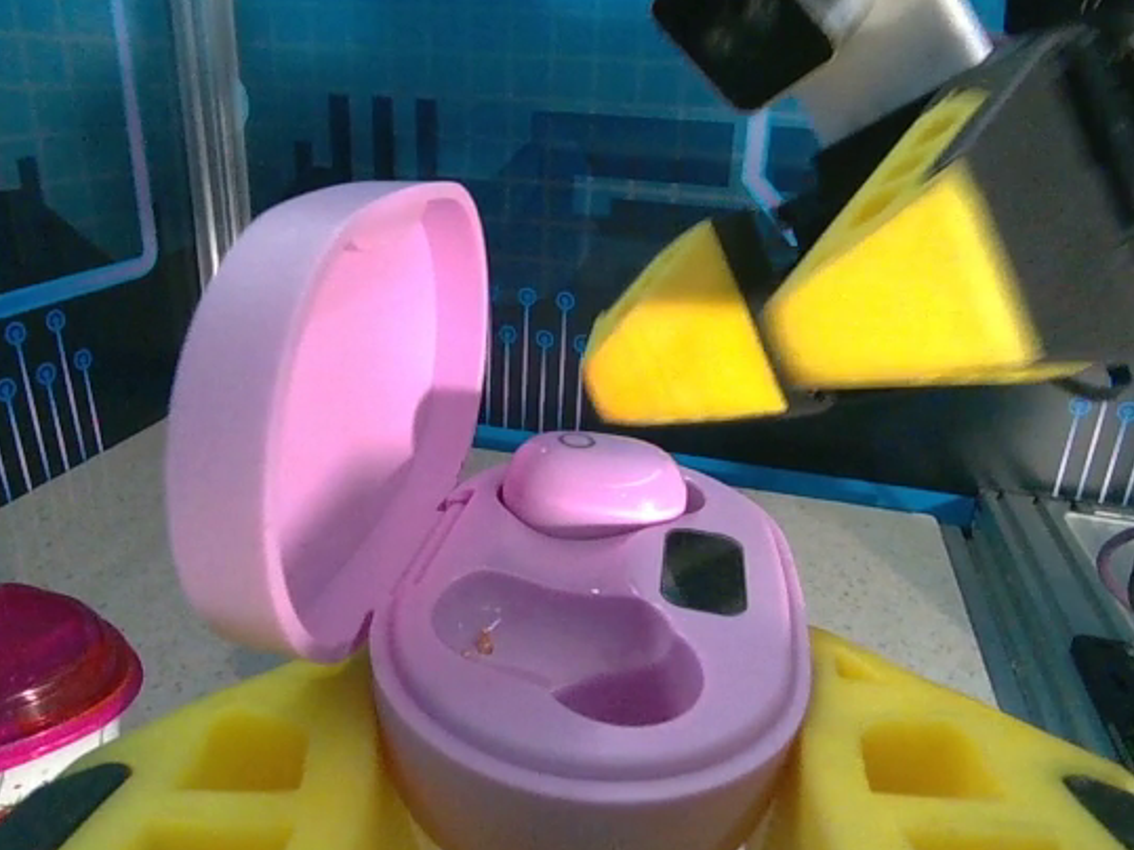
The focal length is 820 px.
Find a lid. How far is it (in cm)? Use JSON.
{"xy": [329, 428], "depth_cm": 8.2}
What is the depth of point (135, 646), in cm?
47.8
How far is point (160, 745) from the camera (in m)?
0.065
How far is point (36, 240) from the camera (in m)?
0.622
